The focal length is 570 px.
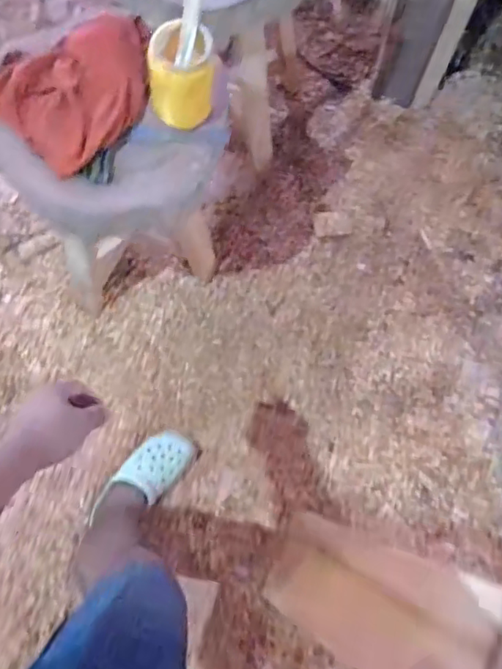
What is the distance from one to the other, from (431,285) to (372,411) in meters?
0.366

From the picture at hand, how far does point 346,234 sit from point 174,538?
0.853m

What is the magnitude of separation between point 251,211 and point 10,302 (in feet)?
2.140

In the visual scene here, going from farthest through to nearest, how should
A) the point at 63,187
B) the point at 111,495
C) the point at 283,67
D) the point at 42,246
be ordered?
the point at 283,67
the point at 42,246
the point at 111,495
the point at 63,187

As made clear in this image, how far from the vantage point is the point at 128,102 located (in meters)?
0.864

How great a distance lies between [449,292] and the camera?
1481 millimetres

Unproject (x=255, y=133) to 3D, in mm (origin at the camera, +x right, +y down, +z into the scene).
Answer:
(12, -513, 1418)

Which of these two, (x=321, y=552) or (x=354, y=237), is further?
(x=354, y=237)

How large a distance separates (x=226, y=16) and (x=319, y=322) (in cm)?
73.2

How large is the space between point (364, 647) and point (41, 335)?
3.228 feet

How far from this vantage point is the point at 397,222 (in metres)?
1.538

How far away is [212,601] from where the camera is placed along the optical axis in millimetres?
1260

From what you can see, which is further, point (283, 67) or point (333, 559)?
point (283, 67)

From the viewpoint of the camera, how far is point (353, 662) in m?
1.263

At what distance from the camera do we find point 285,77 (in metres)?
1.550

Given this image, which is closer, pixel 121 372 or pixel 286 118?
pixel 121 372

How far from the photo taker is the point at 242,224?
1.465m

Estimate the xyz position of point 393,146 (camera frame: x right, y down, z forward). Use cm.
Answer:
(40.0, -52.7, 158.4)

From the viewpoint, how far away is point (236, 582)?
1281mm

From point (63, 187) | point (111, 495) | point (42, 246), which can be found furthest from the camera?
point (42, 246)

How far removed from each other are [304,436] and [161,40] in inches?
36.19

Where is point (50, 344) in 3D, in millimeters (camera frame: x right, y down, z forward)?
(-484, 23, 1352)

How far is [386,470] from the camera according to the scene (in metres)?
1.361
